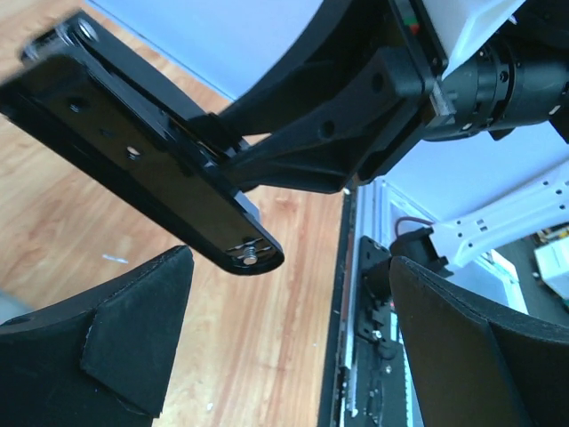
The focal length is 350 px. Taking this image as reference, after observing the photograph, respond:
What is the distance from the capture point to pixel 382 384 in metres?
0.499

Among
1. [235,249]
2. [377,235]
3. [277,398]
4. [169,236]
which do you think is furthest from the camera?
[377,235]

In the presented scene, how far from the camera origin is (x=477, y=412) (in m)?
0.082

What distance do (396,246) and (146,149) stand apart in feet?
1.460

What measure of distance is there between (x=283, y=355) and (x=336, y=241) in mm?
235

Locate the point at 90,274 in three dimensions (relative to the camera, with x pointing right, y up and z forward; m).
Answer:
(-0.208, -0.060, 0.359)

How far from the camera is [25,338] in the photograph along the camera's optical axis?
0.201 feet

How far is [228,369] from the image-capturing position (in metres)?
0.390

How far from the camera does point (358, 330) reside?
523 millimetres

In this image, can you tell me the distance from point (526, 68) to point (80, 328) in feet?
0.734

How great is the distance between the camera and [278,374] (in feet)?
1.385

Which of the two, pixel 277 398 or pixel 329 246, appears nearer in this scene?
pixel 277 398

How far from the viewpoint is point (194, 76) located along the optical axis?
0.624m

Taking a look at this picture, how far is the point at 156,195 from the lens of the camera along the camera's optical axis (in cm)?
14.8

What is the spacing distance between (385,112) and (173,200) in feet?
0.324

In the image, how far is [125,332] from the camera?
95 millimetres

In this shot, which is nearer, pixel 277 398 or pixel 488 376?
pixel 488 376

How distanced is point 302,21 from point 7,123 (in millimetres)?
470

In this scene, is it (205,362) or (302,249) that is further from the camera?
(302,249)

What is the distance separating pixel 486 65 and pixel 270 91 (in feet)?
0.366

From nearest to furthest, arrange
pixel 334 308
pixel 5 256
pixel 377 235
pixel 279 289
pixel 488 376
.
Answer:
1. pixel 488 376
2. pixel 5 256
3. pixel 279 289
4. pixel 334 308
5. pixel 377 235

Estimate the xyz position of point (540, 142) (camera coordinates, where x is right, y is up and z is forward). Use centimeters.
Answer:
(49.9, 14.7, 68.2)

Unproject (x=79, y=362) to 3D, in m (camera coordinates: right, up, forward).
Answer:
(-0.046, -0.032, 0.075)
